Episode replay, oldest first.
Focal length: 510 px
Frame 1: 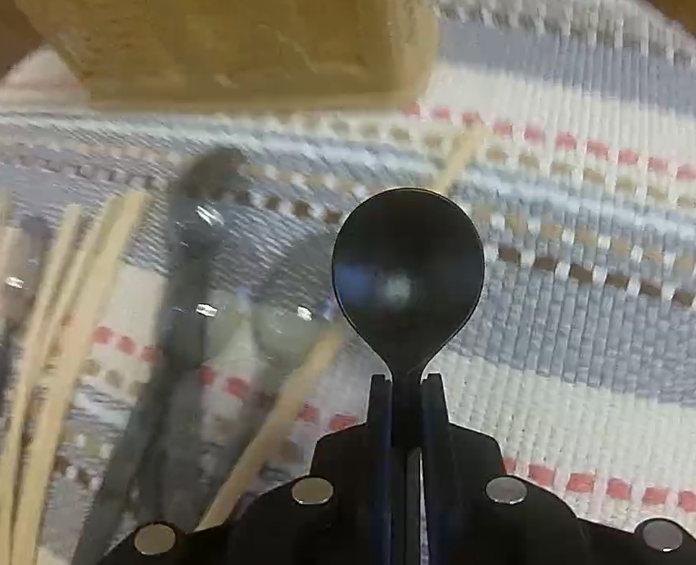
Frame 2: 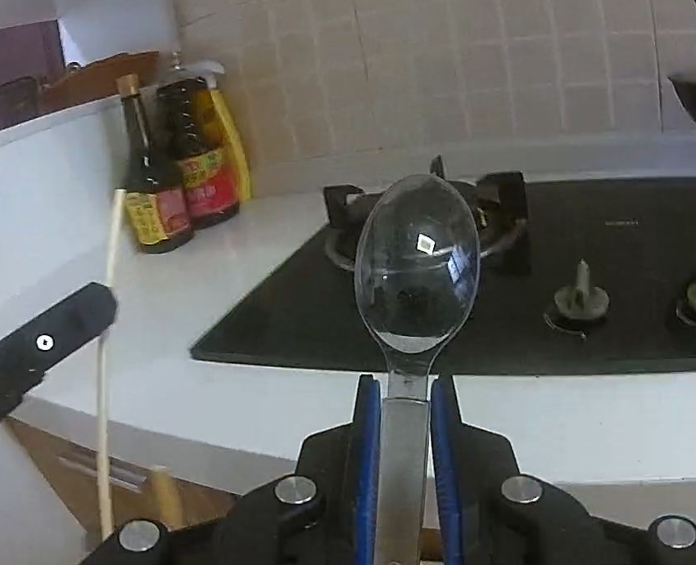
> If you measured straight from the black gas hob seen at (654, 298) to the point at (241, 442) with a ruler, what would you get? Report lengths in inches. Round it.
12
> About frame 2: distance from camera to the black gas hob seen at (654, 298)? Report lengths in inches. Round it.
13
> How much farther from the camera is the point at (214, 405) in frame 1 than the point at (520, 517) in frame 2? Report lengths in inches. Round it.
4
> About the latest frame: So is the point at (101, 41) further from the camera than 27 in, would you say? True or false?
true
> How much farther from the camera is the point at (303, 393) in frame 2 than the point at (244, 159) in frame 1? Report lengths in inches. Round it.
5
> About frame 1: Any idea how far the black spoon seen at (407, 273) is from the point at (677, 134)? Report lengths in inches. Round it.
6
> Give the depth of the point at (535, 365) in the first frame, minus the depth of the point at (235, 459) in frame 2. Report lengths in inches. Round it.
-6
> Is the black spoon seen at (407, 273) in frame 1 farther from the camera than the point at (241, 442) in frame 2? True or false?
false
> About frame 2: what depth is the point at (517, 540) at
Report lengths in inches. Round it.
3
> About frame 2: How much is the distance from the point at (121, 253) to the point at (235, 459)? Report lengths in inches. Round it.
21
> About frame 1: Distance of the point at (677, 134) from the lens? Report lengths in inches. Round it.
7
